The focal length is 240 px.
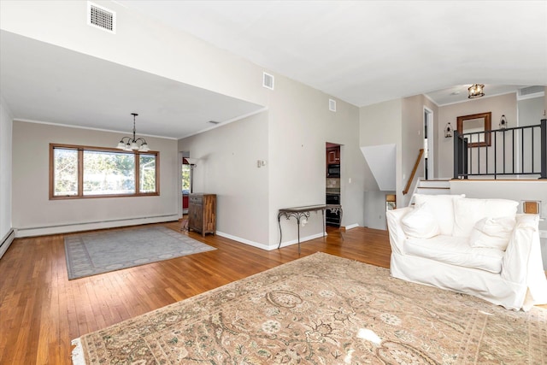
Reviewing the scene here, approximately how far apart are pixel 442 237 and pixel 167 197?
23.0 ft

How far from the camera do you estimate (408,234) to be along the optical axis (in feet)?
10.1

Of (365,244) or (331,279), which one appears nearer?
(331,279)

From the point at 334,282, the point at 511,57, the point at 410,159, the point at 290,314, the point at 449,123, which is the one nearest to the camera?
the point at 290,314

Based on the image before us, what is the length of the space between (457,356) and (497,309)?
3.49 ft

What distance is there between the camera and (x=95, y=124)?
5.77 meters

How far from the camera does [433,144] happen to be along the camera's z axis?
7.38 meters

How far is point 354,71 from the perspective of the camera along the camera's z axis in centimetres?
434

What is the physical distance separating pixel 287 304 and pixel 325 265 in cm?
131

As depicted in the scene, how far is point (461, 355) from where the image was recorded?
1.70 meters

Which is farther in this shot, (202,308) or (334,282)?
(334,282)

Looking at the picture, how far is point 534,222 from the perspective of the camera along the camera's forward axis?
7.97 ft

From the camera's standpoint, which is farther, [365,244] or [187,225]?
[187,225]

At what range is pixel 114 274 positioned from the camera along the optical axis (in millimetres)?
3275

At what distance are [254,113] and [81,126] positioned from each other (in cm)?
449

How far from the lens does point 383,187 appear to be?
677 cm

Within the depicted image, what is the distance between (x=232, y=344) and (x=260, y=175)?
9.97 feet

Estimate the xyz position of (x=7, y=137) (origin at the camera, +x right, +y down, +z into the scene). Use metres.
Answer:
(-5.15, -0.88, 4.74)

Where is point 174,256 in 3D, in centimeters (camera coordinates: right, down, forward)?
(-164, 122, 405)

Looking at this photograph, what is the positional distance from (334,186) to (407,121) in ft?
7.66

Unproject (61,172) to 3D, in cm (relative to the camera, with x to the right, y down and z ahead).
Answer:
(-512, -25, 593)

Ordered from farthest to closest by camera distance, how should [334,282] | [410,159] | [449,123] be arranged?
[449,123], [410,159], [334,282]

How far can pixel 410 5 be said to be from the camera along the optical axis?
2670 mm
